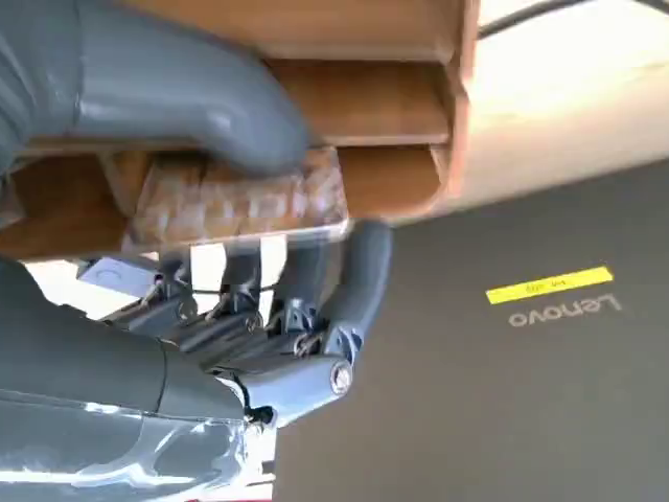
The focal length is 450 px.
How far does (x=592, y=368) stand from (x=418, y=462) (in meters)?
0.10

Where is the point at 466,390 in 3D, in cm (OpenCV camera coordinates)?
(7.3, 7.8, 25.6)

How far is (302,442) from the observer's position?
255 mm

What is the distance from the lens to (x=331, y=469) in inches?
9.39

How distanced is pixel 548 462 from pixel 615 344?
8.1cm

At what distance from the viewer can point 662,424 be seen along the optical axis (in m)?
0.22

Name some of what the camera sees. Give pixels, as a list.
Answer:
- tray (365, 99)
- brown-and-white patterned card (229, 204)

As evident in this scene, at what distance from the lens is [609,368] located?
244 mm

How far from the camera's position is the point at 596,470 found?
0.683 ft

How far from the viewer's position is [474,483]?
0.710 ft

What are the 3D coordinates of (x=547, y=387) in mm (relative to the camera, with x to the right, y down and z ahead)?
(112, 72, 245)

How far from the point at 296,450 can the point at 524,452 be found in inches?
4.64

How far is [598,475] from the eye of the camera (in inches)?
8.14

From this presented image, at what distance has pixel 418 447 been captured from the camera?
0.24 m
